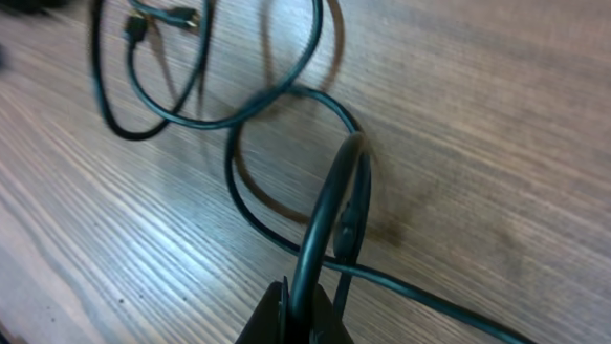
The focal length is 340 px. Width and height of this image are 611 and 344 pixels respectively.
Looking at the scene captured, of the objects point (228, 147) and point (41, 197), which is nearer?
point (228, 147)

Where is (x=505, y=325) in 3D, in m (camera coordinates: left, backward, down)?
(-0.098, -0.167, 0.075)

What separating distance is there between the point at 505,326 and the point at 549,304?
0.022 m

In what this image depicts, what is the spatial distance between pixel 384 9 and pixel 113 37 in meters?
0.216

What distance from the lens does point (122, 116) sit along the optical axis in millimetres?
267

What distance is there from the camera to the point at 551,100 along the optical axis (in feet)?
0.522

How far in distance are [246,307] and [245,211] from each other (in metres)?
0.065

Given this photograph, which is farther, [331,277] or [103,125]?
[103,125]

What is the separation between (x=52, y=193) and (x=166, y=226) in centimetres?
14.0

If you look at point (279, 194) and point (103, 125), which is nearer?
point (279, 194)

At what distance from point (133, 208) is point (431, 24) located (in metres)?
0.242

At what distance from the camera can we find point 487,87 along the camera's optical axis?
0.169 m

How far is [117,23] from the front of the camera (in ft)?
0.881

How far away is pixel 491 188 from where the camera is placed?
16.9cm

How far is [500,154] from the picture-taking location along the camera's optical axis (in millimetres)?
167

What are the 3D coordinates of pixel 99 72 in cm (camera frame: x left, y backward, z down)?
(17.1, -27.6, -8.2)

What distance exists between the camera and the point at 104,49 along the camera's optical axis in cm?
27.5

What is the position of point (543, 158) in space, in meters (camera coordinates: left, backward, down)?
(-0.111, -0.160, -0.006)

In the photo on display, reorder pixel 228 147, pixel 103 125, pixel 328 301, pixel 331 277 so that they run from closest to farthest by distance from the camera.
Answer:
pixel 328 301 → pixel 331 277 → pixel 228 147 → pixel 103 125

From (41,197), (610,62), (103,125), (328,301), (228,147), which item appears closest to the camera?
(328,301)

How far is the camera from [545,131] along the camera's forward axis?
0.525ft

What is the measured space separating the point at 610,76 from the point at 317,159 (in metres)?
0.141

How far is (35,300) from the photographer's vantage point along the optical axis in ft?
1.040
